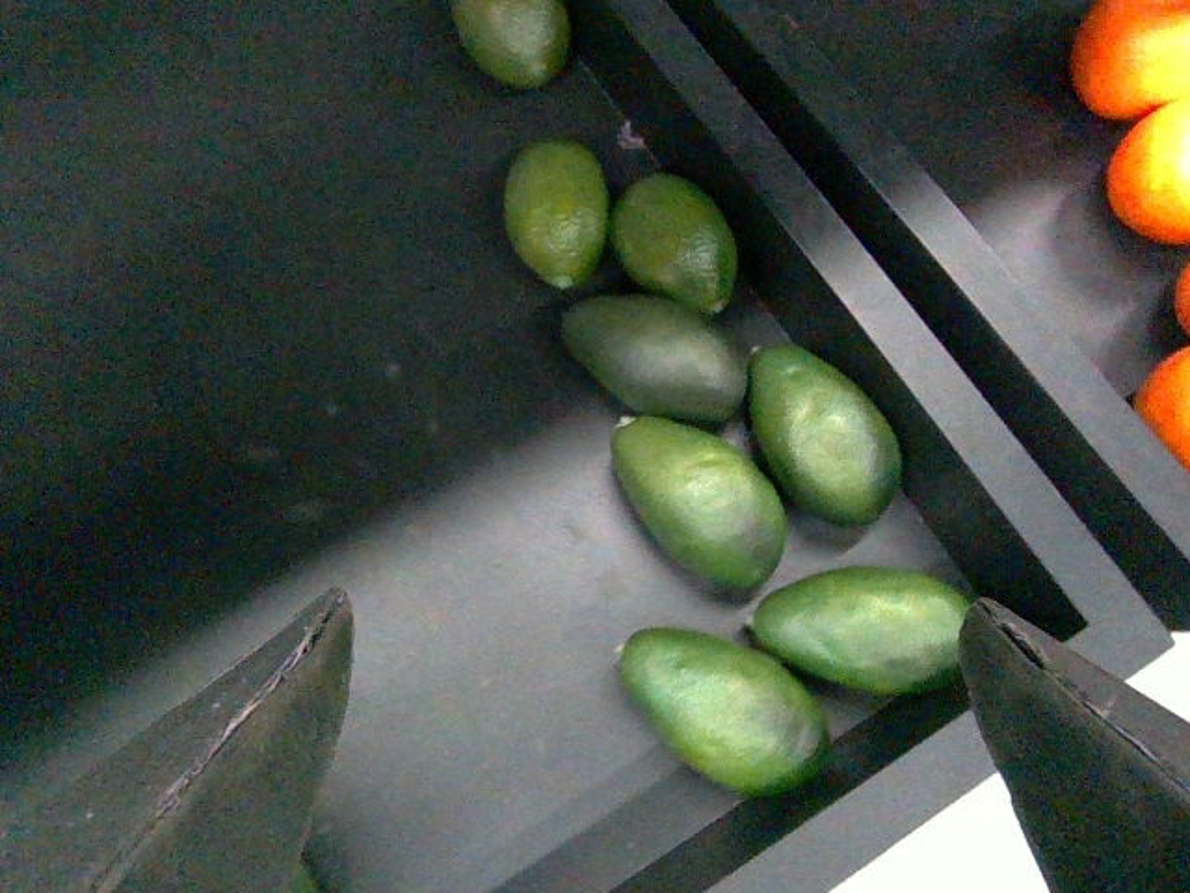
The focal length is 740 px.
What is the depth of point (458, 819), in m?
0.345
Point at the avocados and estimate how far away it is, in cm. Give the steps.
Location: (701, 499)
Edges: (623, 421), (773, 571)
Span in pixels = sqrt((773 - 623)^2 + (571 - 421)^2) = 212 px
Actual span ≈ 9.7 cm
Depth = focal length * actual span / span in pixels = 740 * 9.7 / 212 = 33.9 cm
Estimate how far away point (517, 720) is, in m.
0.357
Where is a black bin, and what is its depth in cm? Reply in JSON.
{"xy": [225, 279], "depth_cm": 41.6}
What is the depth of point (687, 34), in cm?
35.5
